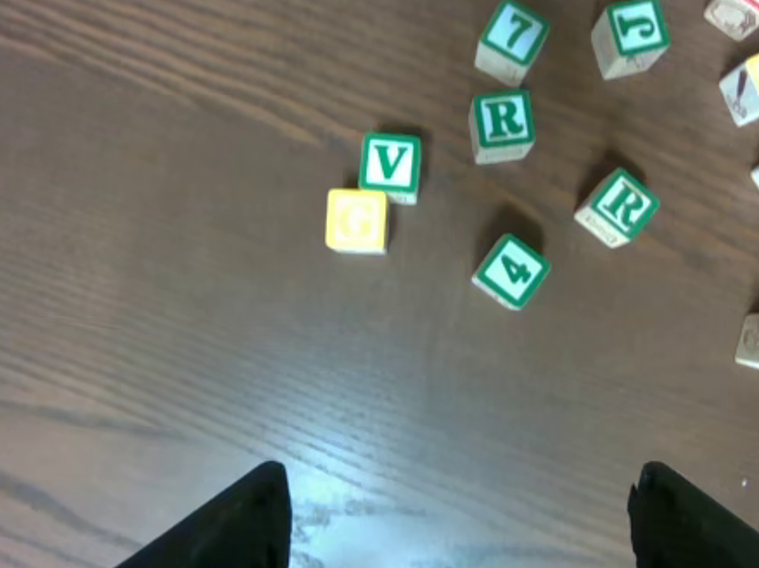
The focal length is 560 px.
Prompt: Which way is the plain yellow block near [355, 208] from the fingertips, left or right, and how far in millimeters? Roughly is fine.
Response: 53 mm left, more or less.

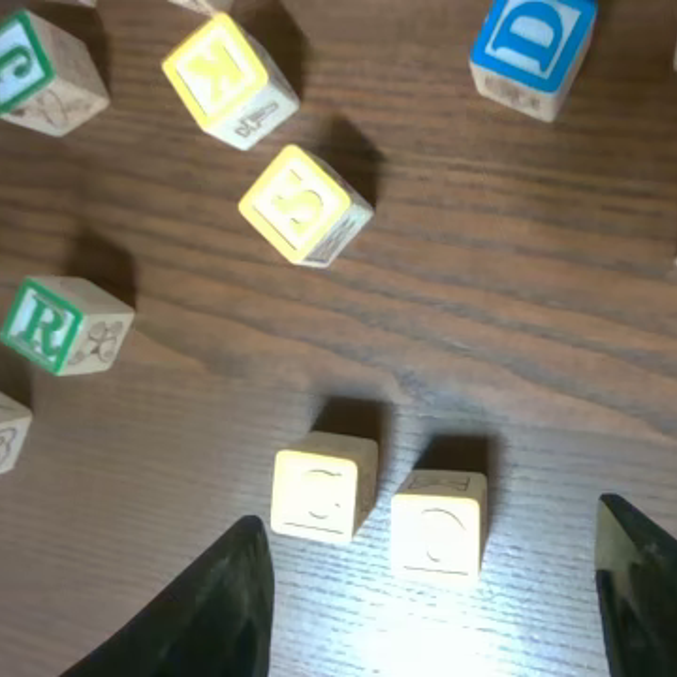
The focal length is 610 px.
Prompt: Which way is the plain yellow block near [322, 491] from the fingertips, left or right, and how far in millimeters? Roughly is fine.
Response: 32 mm left, more or less.

